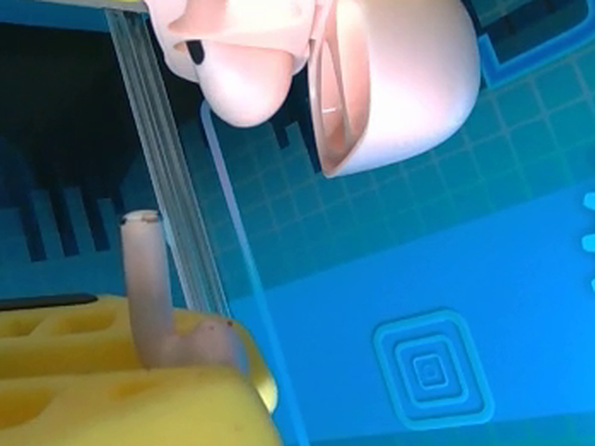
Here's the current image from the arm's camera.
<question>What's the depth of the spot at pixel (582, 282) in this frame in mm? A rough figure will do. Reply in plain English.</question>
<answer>The spot at pixel (582, 282) sits 596 millimeters from the camera.</answer>
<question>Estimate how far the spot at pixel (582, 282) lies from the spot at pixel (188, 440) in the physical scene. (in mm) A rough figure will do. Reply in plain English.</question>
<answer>The estimated distance from the spot at pixel (582, 282) to the spot at pixel (188, 440) is 582 millimeters.</answer>
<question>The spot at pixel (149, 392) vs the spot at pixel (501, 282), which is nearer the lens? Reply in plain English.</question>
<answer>Of the two, the spot at pixel (149, 392) and the spot at pixel (501, 282), the one nearest the camera is the spot at pixel (149, 392).</answer>
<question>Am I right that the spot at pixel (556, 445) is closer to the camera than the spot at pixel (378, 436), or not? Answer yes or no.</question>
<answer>Yes</answer>
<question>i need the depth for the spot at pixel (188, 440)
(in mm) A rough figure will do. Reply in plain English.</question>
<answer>Relative to the camera, the spot at pixel (188, 440) sits at a depth of 74 millimeters.</answer>
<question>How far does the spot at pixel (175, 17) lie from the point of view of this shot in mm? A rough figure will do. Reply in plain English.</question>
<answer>Looking through the camera, the spot at pixel (175, 17) is about 75 millimeters away.</answer>
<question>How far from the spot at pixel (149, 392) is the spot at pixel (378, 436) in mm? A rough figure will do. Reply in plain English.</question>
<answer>The spot at pixel (149, 392) lies at a distance from the spot at pixel (378, 436) of about 719 millimeters.</answer>
